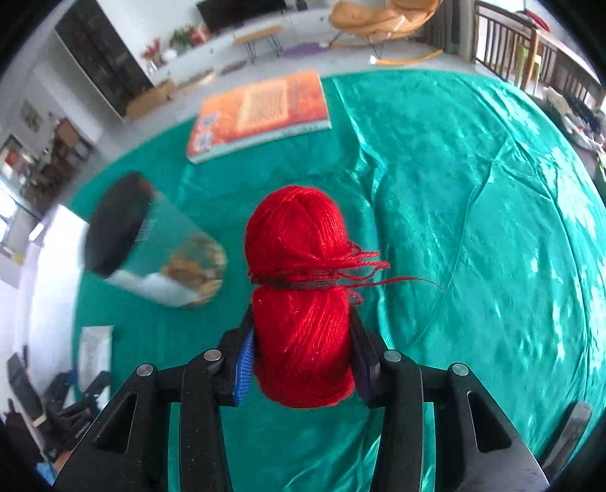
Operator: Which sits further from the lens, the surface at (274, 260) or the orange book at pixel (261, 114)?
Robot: My answer is the orange book at pixel (261, 114).
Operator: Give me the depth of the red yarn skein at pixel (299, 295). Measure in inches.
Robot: It's 3.6 inches away.
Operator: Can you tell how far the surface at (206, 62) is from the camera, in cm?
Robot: 182.6 centimetres, roughly.
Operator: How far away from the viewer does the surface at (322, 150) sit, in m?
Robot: It's about 0.233 metres away.
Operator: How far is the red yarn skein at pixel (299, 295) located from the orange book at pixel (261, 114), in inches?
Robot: I'd say 10.6 inches.
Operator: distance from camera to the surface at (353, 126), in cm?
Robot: Around 24.1 centimetres.
